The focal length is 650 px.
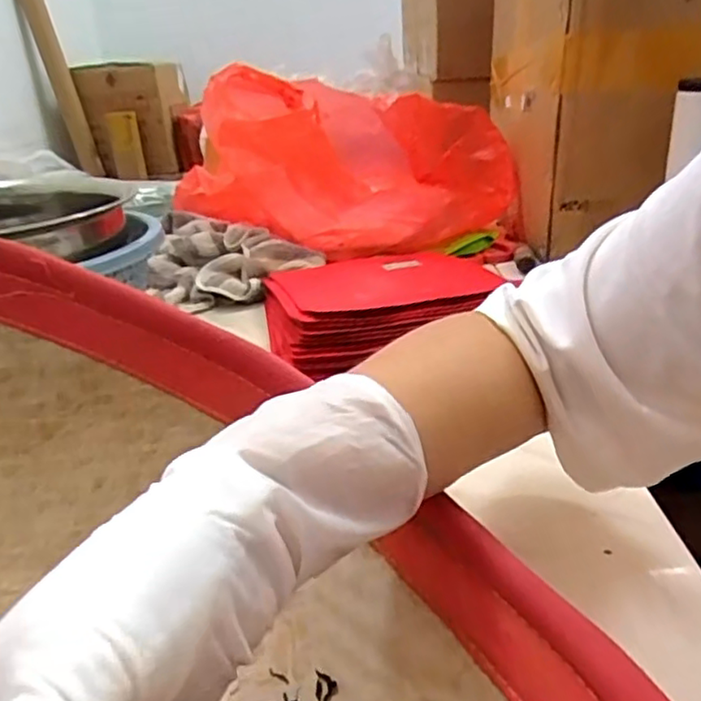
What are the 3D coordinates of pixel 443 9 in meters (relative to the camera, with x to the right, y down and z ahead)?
(0.167, -0.609, 1.148)

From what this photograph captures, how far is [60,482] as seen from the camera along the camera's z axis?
374mm

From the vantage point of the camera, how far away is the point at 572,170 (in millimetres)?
749

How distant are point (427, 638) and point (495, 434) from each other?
0.326 ft

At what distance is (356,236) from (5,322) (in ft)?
1.714

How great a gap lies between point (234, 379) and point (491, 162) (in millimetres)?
680

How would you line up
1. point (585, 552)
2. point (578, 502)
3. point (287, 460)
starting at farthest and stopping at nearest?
point (578, 502) → point (585, 552) → point (287, 460)

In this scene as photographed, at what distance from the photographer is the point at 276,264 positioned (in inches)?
31.11

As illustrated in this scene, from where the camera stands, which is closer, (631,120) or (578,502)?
(578,502)

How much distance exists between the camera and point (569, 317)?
0.304 meters

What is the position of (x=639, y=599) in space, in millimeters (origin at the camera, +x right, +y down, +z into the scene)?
(147, 126, 321)

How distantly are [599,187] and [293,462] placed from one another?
672mm

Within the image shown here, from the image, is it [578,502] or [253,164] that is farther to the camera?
[253,164]

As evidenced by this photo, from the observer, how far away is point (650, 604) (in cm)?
31.8

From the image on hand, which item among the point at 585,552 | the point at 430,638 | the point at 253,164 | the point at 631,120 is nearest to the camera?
the point at 430,638

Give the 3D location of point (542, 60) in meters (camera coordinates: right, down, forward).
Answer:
(0.238, -0.360, 0.792)

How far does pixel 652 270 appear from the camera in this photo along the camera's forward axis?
0.273 metres

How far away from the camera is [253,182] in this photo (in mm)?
832

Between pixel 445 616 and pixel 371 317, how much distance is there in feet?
1.103

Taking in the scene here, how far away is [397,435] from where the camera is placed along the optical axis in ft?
0.810

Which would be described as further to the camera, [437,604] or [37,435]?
[37,435]

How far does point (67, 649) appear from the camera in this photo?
138 millimetres

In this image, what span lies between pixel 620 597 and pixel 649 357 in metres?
0.127
